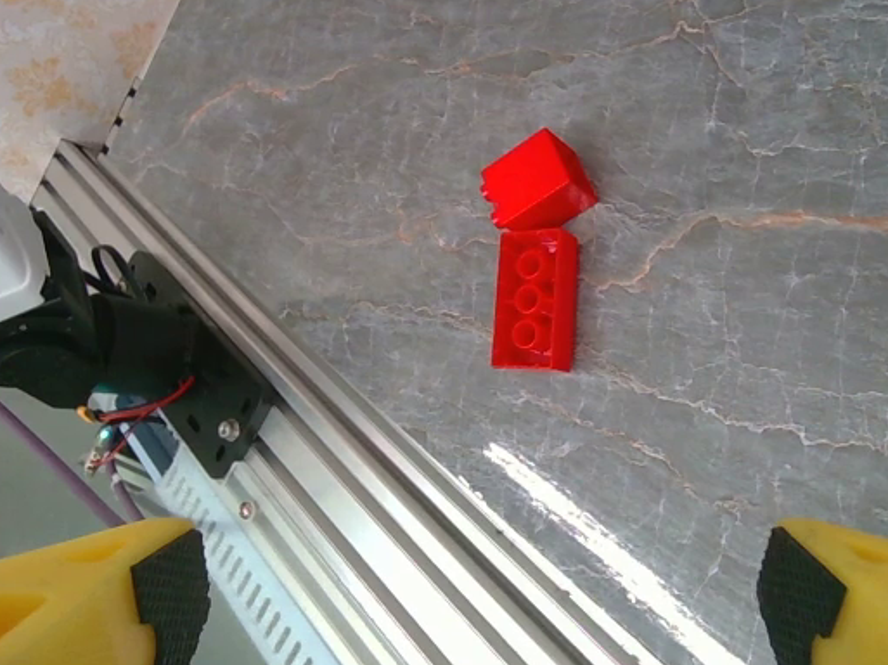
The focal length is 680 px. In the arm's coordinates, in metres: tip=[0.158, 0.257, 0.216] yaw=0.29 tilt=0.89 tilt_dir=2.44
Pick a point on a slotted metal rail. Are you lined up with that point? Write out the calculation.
Slotted metal rail: pixel (267, 458)
Spot straight below the gripper: (775, 497)
Gap right in the picture ≈ -0.289 m
Gap up in the picture ≈ 0.017 m
Picture right, in the arm's axes = (cos(yaw), sin(yaw)) = (cos(0.29), sin(0.29)) = (0.958, 0.286)
Picture up, in the arm's axes = (-sin(yaw), cos(yaw)) = (-0.286, 0.958)
Move = gap right * picture right + gap up * picture up = -0.289 * (0.958, 0.286) + 0.017 * (-0.286, 0.958) = (-0.282, -0.066) m
New position = tip + move = (0.158, 0.257) + (-0.282, -0.066) = (-0.124, 0.191) m
Distance to move = sqrt((-0.282)^2 + (-0.066)^2) = 0.290 m
Lined up (within 0.02 m)? 0.290 >= 0.02, so no
